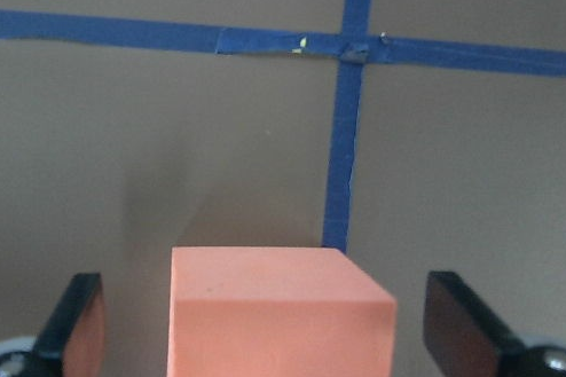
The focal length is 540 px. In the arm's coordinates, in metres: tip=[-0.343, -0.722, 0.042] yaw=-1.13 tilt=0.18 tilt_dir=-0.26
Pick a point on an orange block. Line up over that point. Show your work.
Orange block: at (281, 331)
Going straight down, the gripper lands at: (262, 287)
Error right in the image ≈ 0.002 m
Error up in the image ≈ -0.007 m
Image right, in the arm's axes = (cos(yaw), sin(yaw)) = (cos(-1.13), sin(-1.13)) = (0.427, -0.904)
Image up, in the arm's axes = (-sin(yaw), cos(yaw)) = (0.904, 0.427)
Move = error right · image right + error up · image up = 0.002 · (0.427, -0.904) + (-0.007) · (0.904, 0.427) = (-0.005, -0.005) m
Goal = tip + move = (-0.343, -0.722) + (-0.005, -0.005) = (-0.348, -0.727) m
Length of the move = √((-0.005)² + (-0.005)²) = 0.007 m
Lined up before moving (within 0.02 m)? 0.007 < 0.02, so yes
